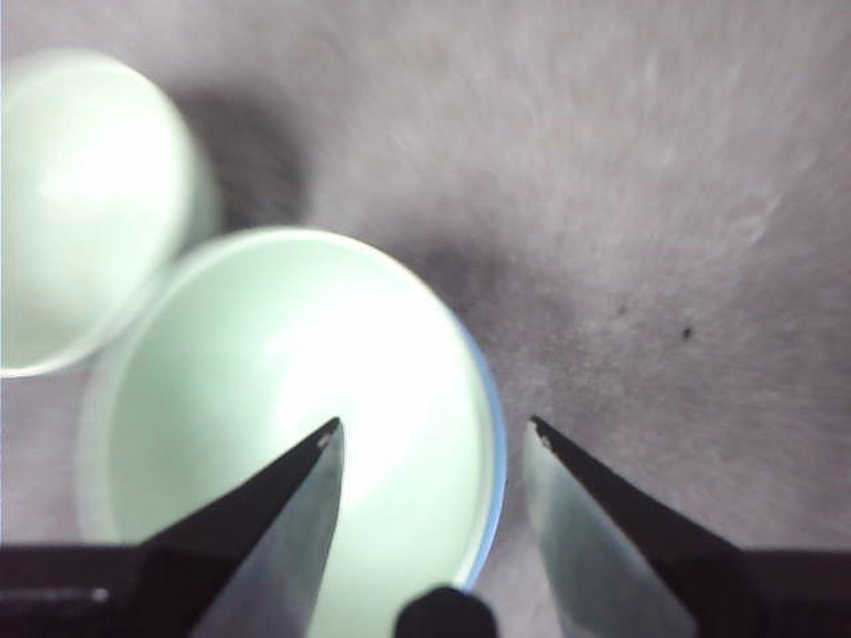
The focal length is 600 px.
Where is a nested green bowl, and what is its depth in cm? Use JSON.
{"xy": [281, 400], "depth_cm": 23.9}
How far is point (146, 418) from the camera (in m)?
0.207
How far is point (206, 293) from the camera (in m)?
0.209
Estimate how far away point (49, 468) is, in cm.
27.9
